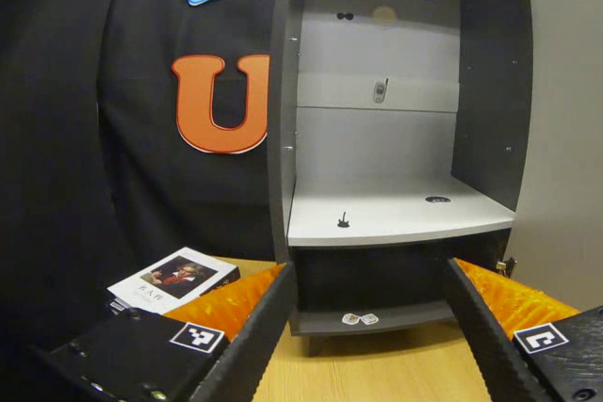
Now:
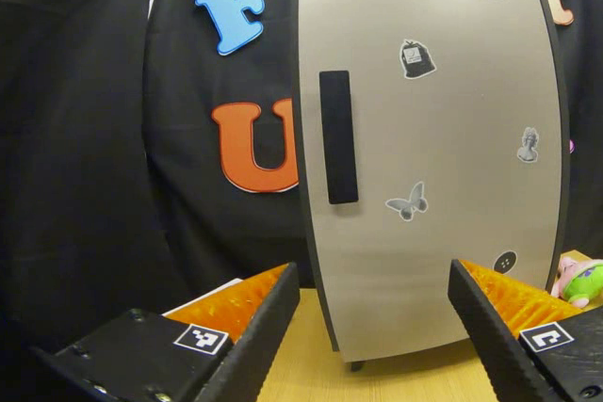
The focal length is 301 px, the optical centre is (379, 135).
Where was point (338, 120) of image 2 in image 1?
moved
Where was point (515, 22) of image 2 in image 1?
moved
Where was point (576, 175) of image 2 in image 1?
hidden
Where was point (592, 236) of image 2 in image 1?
hidden
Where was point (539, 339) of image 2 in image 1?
on the gripper
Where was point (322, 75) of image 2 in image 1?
moved
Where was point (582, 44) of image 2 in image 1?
hidden
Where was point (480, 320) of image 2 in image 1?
on the gripper
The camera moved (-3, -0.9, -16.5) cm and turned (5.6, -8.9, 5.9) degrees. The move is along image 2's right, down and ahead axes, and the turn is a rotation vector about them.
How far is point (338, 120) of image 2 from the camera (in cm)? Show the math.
In image 1: it moved, so can't triangulate
Estimated depth ≈ 31.9 cm
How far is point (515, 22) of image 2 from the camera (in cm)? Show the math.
In image 1: it moved, so can't triangulate
Estimated depth ≈ 36.5 cm
